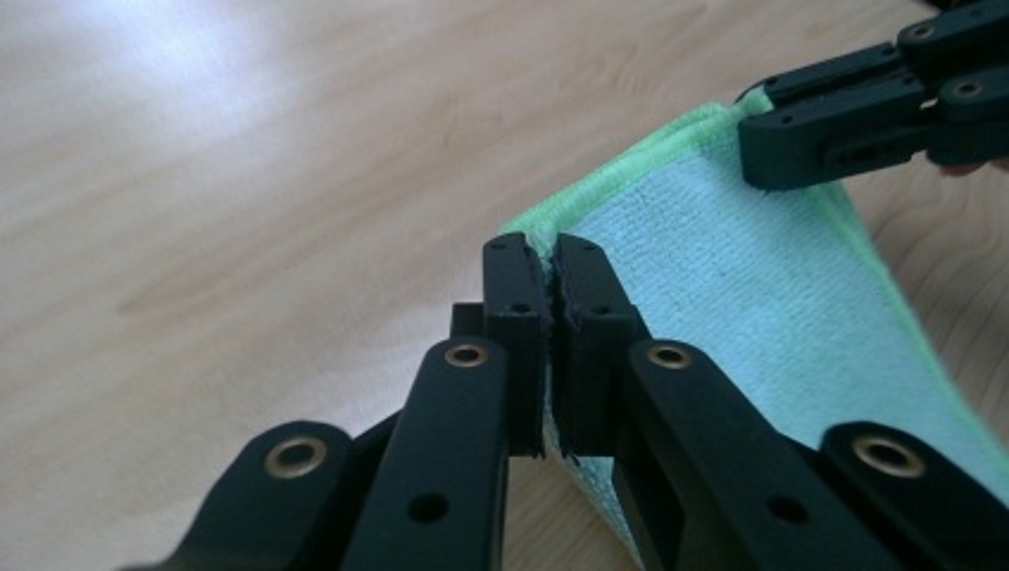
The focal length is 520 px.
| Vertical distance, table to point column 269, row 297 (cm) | 0.0 |
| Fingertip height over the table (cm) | 6.3 |
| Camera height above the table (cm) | 15.1 |
